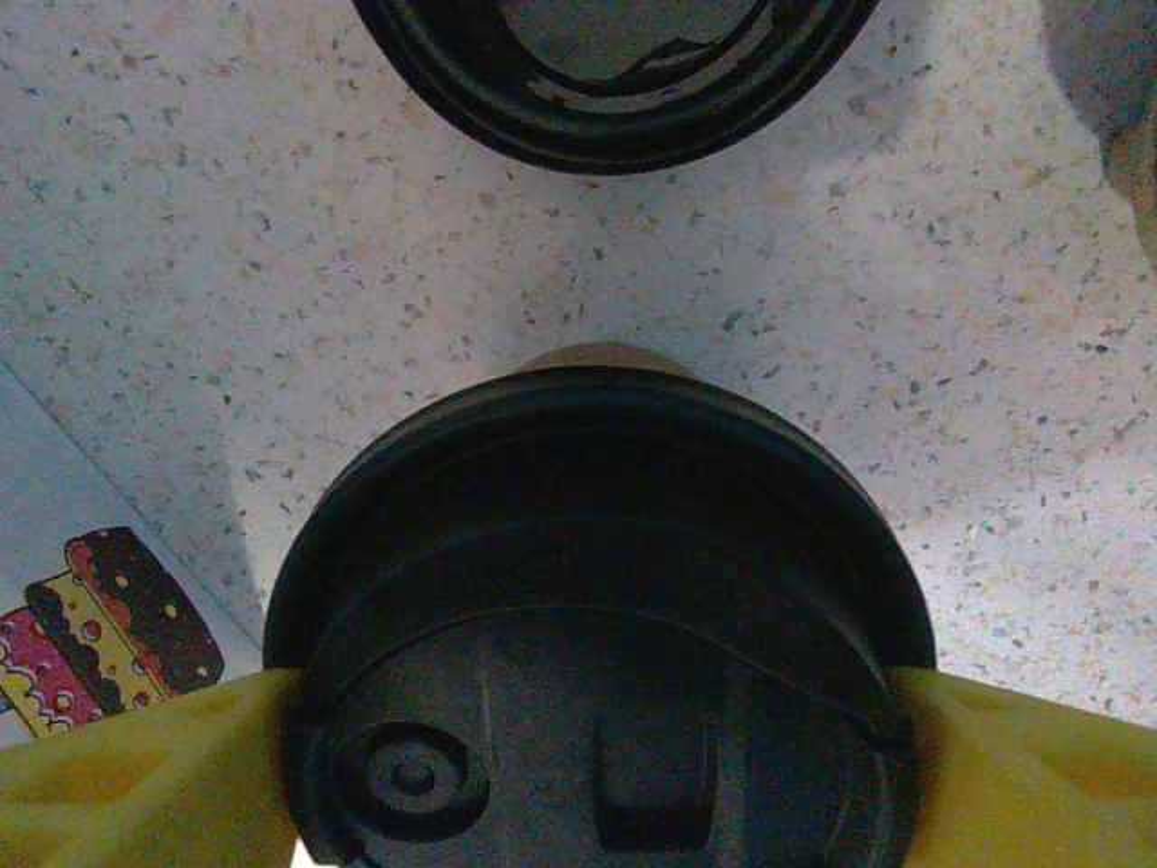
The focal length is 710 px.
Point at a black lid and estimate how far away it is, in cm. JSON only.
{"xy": [597, 613], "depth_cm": 7.3}
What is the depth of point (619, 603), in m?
0.072
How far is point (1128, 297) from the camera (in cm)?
16.1
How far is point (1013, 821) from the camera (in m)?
0.063
